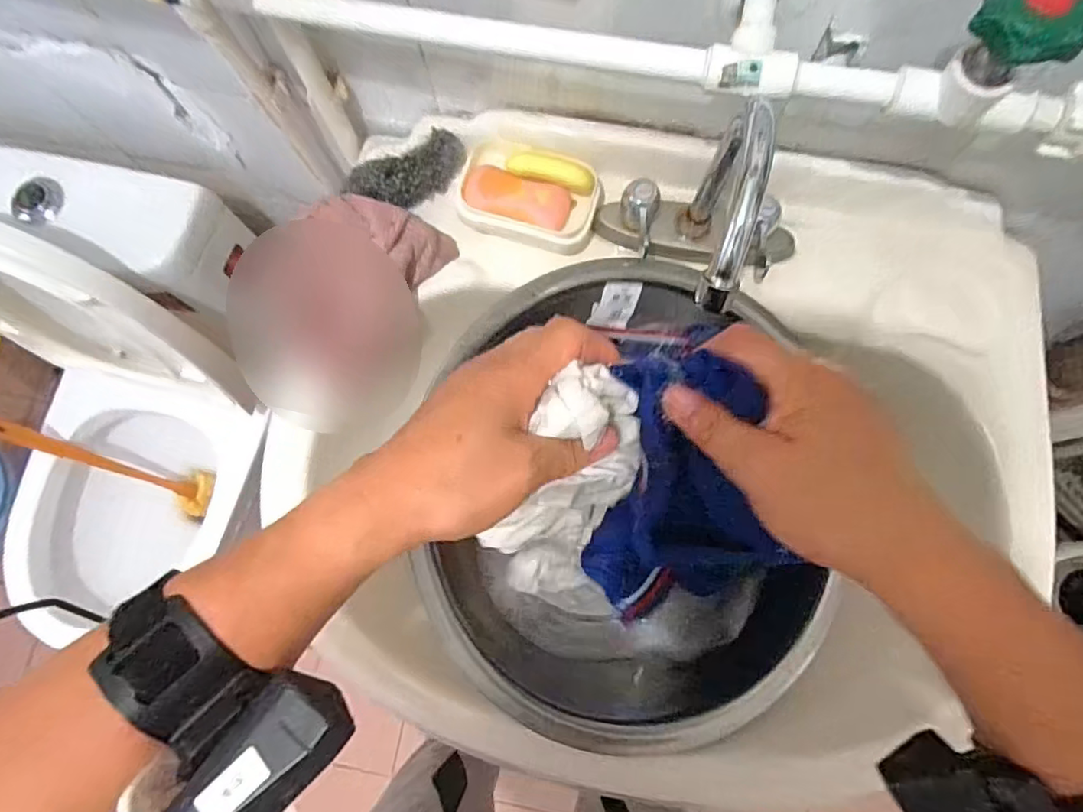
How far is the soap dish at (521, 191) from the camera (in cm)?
51.1
